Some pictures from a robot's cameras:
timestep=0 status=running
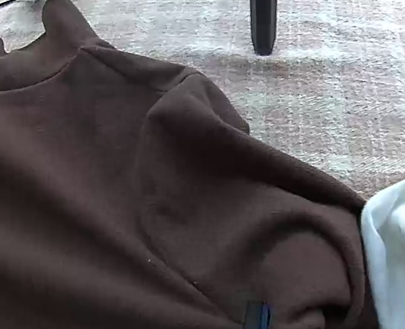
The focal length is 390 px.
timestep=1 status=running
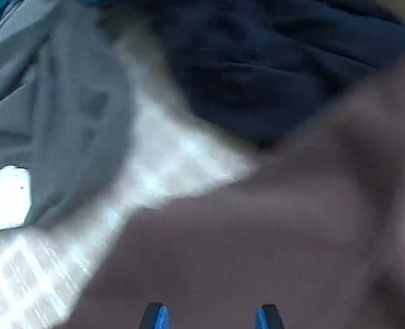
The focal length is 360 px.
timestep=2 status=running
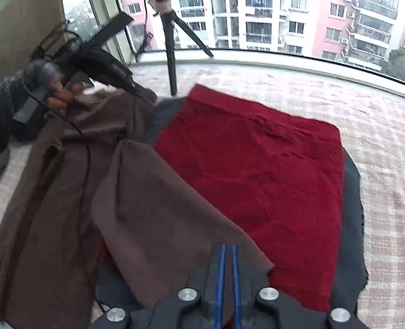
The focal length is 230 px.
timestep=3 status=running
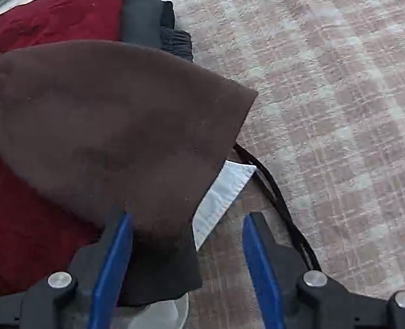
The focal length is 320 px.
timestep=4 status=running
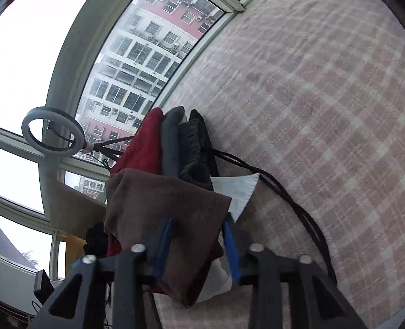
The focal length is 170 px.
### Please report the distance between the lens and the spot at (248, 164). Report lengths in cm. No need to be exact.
About 20 cm.

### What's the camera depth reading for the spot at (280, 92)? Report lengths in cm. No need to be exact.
About 20 cm.

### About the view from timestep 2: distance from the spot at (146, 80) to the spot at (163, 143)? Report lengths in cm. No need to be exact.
About 37 cm.

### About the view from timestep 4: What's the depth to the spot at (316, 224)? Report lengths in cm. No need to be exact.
About 12 cm.

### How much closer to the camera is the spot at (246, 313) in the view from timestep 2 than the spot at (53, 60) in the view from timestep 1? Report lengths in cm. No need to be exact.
17 cm.

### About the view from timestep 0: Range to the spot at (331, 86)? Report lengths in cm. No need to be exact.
About 26 cm.

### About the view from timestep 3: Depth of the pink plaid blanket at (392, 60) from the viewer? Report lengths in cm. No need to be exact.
About 22 cm.

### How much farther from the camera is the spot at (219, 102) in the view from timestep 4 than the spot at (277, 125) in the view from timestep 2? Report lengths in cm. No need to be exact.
5 cm.

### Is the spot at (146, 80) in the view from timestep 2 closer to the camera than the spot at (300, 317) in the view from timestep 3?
Nope.

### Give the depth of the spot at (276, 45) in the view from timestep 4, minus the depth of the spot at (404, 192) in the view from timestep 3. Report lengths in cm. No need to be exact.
4 cm.

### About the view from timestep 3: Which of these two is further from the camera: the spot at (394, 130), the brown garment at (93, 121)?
The spot at (394, 130).

